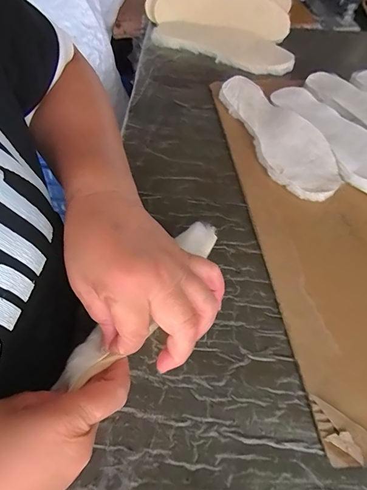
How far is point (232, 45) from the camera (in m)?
0.70
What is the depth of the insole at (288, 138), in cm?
53.4
